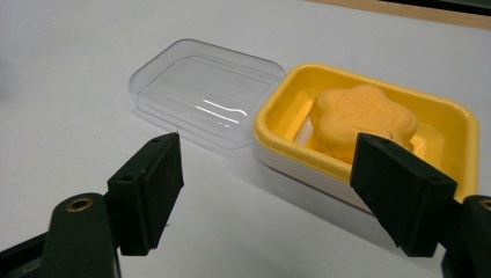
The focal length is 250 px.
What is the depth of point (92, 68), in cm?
27.9
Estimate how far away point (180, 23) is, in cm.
33.5
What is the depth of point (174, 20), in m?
0.34
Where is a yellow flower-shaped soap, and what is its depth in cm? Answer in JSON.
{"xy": [352, 111], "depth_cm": 15.5}
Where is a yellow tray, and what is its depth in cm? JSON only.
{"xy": [445, 139], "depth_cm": 17.4}
